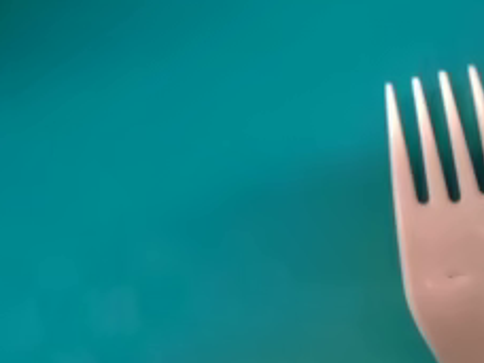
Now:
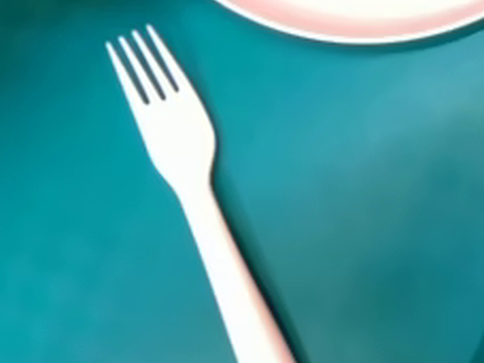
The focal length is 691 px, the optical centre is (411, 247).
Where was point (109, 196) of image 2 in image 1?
[310, 342]
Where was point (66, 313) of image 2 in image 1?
out of view
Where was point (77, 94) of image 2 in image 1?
[298, 158]
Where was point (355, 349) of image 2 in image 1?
out of view
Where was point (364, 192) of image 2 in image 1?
out of view
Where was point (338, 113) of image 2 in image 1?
out of view
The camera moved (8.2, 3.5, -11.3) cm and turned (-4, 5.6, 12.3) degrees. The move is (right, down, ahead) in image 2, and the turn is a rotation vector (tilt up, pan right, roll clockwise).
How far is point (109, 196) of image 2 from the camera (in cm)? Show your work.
Same point in image 1: (310, 342)
Lens distortion: small
Without the rotation = (310, 342) rotated by (4, -5.6, -12.3) degrees = (259, 322)
Disparity in x = 259 - 109 = 150 px
Pixels from centre = 259 - 411 = -152 px
Depth = (focal length * move right - pixels from centre * move ahead) / disparity = (691 * 8.2 - (-152) * (-11.3)) / 150 = (5666.2 - 1717.6) / 150 = 3948.6 / 150 = 26.3 cm
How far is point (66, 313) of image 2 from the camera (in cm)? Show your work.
Same point in image 1: out of view, so can't triangulate
Depth ~ 26.4 cm
